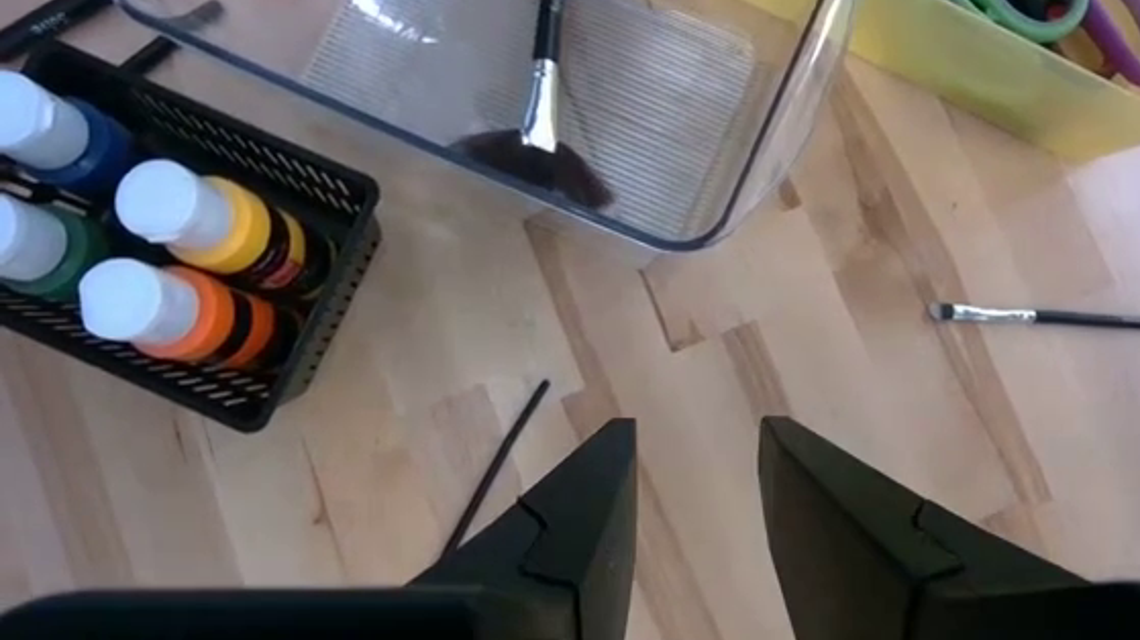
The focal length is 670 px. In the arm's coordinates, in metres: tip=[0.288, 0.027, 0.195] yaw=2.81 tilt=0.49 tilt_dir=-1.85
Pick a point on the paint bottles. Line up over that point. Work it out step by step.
Paint bottles: pixel (139, 300)
Spot straight below the gripper: (685, 437)
Error right in the picture: about -0.179 m
Error up in the picture: about 0.045 m
Picture right, in the arm's axes = (cos(yaw), sin(yaw)) = (cos(2.81), sin(2.81)) = (-0.946, 0.326)
Picture up, in the arm's axes = (-sin(yaw), cos(yaw)) = (-0.326, -0.946)
Move = error right * picture right + error up * picture up = -0.179 * (-0.946, 0.326) + 0.045 * (-0.326, -0.946) = (0.155, -0.101) m
Target = tip + move = (0.288, 0.027) + (0.155, -0.101) = (0.443, -0.074) m
Length of the move = sqrt(0.155^2 + (-0.101)^2) = 0.185 m
Lined up to begin with (within 0.02 m)? 0.185 >= 0.02, so no
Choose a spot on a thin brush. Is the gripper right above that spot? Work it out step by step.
Thin brush: pixel (496, 461)
Spot straight below the gripper: (685, 437)
Error right in the picture: about -0.088 m
Error up in the picture: about -0.011 m
Picture right, in the arm's axes = (cos(yaw), sin(yaw)) = (cos(2.81), sin(2.81)) = (-0.946, 0.326)
Picture up, in the arm's axes = (-sin(yaw), cos(yaw)) = (-0.326, -0.946)
Move = error right * picture right + error up * picture up = -0.088 * (-0.946, 0.326) + (-0.011) * (-0.326, -0.946) = (0.087, -0.018) m
Target = tip + move = (0.288, 0.027) + (0.087, -0.018) = (0.375, 0.009) m
Length of the move = sqrt(0.087^2 + (-0.018)^2) = 0.089 m
Lined up (within 0.02 m)? 0.089 >= 0.02, so no
